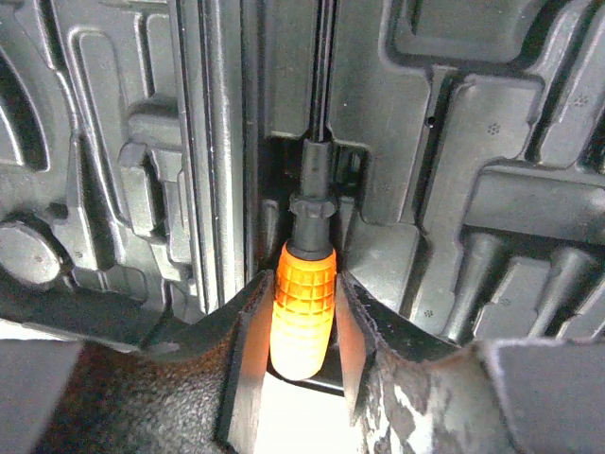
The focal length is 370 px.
Question: How far is point x=154, y=213 from where the picture was taken? Answer in meters.
Answer: About 0.144 m

Question: Who's closer to the camera, point x=544, y=78 or point x=411, y=291?
Answer: Point x=544, y=78

Question: Give the 3D distance separating point x=474, y=255 and point x=146, y=340. Answer in meters.
Answer: About 0.155 m

Question: What depth would a depth sensor at the camera report for point x=189, y=272? Answer in meters.
Answer: About 0.162 m

Question: How far is point x=474, y=255 from me, looking through this camera? Answer in meters.
Answer: About 0.132 m

Question: which of point x=146, y=340 and point x=556, y=223 does the camera see from farther away
Answer: Point x=146, y=340

Question: Give the 3D distance separating point x=189, y=272 and point x=154, y=213. Answer in meters.
Answer: About 0.032 m

